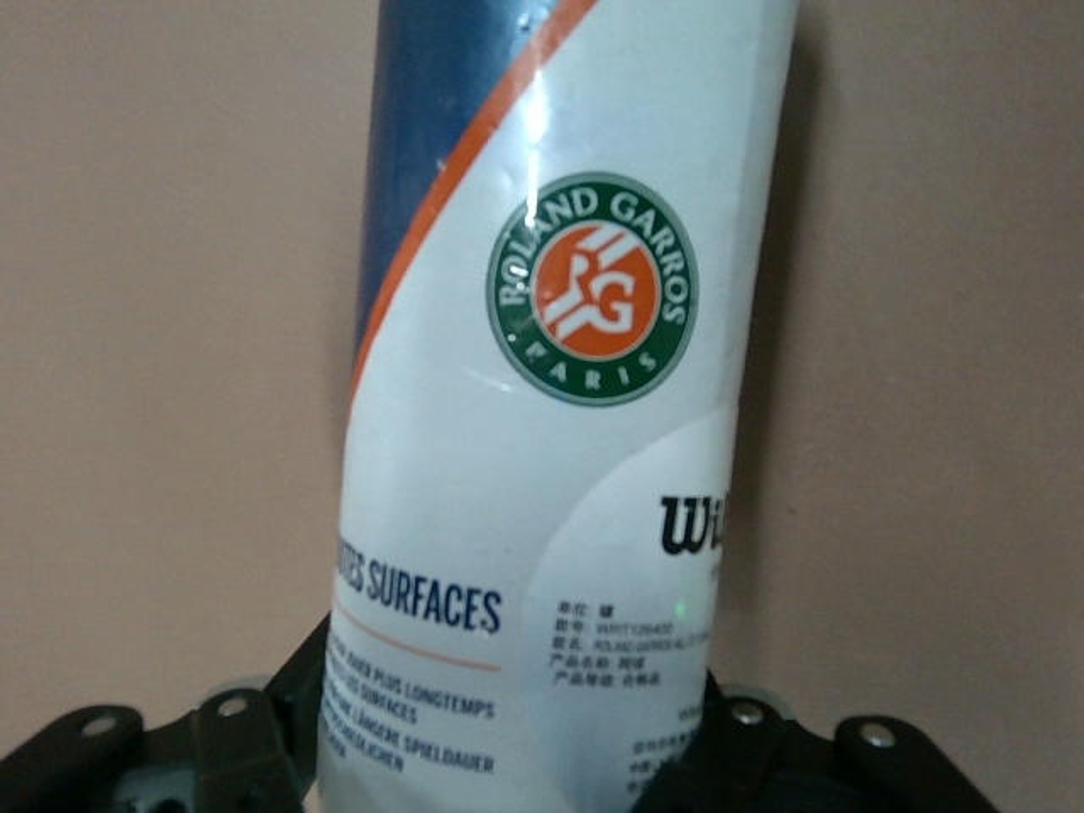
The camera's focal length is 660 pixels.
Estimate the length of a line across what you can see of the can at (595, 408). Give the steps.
Physical span ≈ 5.8 cm
Edges: (355, 389), (733, 420)
Span in the image = √((733 - 355)² + (420 - 389)²) = 379 px
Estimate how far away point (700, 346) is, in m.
0.093
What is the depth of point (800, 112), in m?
0.156
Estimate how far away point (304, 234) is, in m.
0.182
